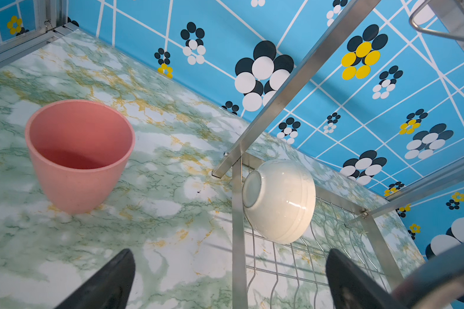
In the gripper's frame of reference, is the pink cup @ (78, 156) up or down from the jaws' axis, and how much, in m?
0.024 down
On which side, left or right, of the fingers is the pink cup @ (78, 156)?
left
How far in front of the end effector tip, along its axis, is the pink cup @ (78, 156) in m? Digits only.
0.140
